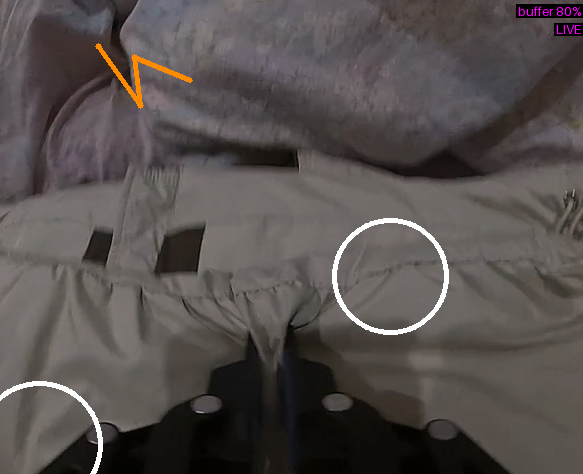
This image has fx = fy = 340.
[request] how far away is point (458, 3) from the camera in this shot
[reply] Approx. 122 millimeters
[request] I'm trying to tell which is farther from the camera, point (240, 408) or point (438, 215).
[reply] Point (438, 215)
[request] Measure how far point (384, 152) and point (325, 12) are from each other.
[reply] Approx. 97 millimeters
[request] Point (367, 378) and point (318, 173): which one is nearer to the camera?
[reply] Point (367, 378)
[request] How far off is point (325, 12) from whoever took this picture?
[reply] Approx. 151 millimeters
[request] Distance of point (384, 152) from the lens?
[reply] Approx. 210 millimeters
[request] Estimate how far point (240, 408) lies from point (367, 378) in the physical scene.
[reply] Approx. 53 millimeters
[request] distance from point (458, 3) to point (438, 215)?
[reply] Approx. 108 millimeters
